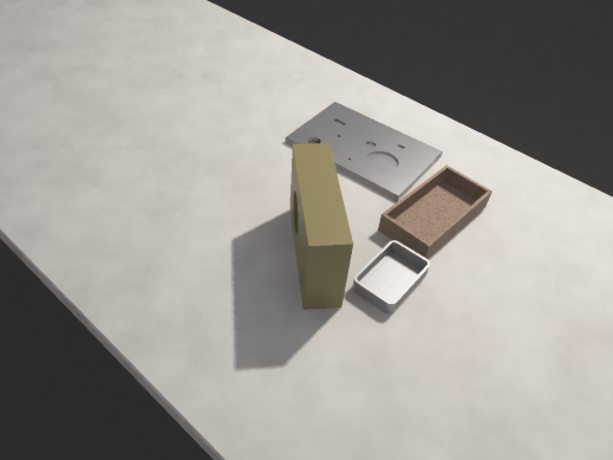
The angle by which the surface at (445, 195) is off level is 0°.
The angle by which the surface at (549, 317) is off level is 0°.
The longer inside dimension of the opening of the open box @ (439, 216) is 5.1 inches.
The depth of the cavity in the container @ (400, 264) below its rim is 0.6 inches.
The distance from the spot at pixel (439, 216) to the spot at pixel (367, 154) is 5.6 inches.
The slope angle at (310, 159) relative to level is 0°.
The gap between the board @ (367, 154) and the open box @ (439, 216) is 0.6 inches.
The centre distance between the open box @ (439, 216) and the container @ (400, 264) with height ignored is 4.9 inches.
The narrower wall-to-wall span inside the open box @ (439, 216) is 2.4 inches.
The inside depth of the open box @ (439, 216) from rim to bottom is 0.9 inches.
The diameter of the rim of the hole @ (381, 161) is 1.8 inches.
